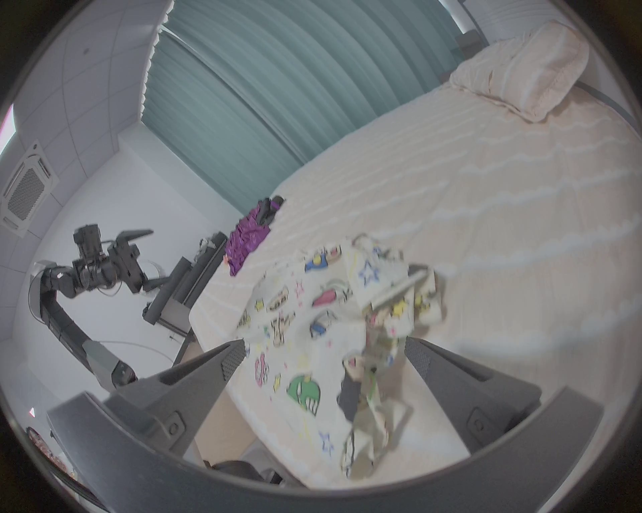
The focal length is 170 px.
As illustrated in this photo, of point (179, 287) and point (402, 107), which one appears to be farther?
point (179, 287)

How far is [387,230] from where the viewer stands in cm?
24.3

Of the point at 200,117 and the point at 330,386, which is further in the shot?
the point at 200,117

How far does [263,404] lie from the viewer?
0.611 ft

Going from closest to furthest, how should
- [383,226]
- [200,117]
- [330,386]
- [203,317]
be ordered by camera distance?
1. [330,386]
2. [383,226]
3. [203,317]
4. [200,117]

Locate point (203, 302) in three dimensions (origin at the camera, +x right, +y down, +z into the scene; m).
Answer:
(-0.644, 0.248, 0.826)

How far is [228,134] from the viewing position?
1544 mm

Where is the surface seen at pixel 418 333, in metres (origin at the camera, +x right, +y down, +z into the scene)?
(0.087, 0.068, 0.134)

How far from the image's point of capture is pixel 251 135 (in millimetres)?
1507

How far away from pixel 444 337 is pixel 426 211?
0.550ft

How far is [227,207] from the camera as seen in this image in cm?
249.0

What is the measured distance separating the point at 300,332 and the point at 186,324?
108.98 inches

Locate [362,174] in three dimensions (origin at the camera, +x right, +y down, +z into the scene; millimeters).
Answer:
(114, -221, 431)

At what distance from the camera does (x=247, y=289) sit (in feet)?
1.566

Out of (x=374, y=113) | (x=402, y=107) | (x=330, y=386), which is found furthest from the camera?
(x=374, y=113)

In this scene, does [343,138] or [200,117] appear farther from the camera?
[200,117]

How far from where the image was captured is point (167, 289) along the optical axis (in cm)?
179.4

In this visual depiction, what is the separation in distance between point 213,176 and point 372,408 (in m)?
2.894

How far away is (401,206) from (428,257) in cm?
11.4

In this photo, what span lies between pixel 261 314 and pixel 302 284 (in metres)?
0.104

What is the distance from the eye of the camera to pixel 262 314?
272 millimetres

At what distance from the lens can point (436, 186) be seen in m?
0.222

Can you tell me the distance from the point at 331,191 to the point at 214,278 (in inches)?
35.00
